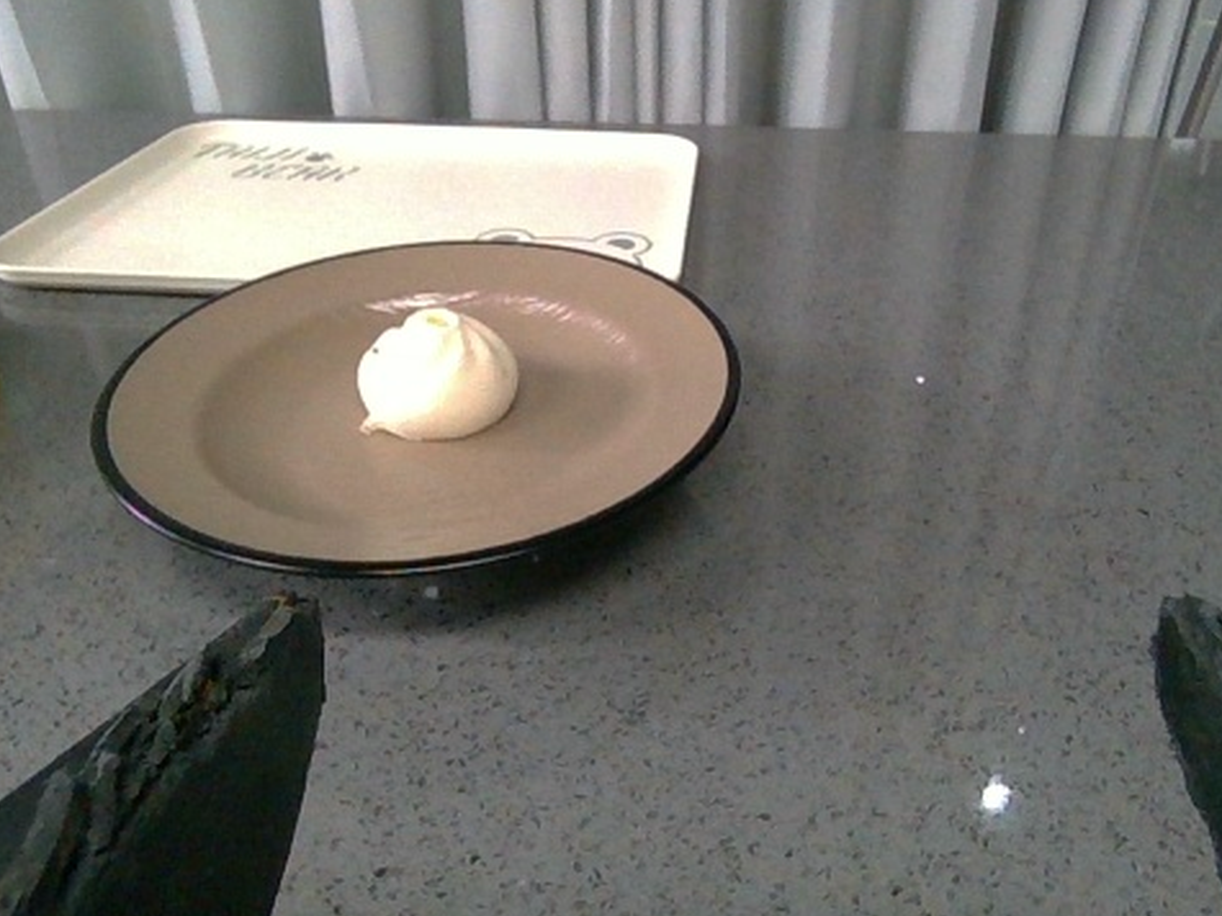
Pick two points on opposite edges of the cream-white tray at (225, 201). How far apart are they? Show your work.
True size ≈ 38.3 cm
Edges: (50, 207), (688, 207)
Size in pixels = 688 - 50 = 638 px
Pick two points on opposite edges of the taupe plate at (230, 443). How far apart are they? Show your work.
True size ≈ 21.6 cm
Edges: (93, 444), (737, 372)
Size in pixels = √((737 - 93)² + (444 - 372)²) = 648 px
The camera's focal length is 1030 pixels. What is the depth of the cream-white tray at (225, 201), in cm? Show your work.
Distance = focal length × true size / size in pixels = 1030 × 38.3 / 638 = 61.8 cm
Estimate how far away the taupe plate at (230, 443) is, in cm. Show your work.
Distance = focal length × true size / size in pixels = 1030 × 21.6 / 648 = 34.3 cm
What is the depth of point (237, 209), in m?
0.642
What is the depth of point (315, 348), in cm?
42.0
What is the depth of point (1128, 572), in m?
0.347
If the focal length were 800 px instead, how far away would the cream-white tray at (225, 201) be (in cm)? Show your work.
Distance = focal length × true size / size in pixels = 800 × 38.3 / 638 = 48.0 cm
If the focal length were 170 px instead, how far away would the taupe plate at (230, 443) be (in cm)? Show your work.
Distance = focal length × true size / size in pixels = 170 × 21.6 / 648 = 5.7 cm
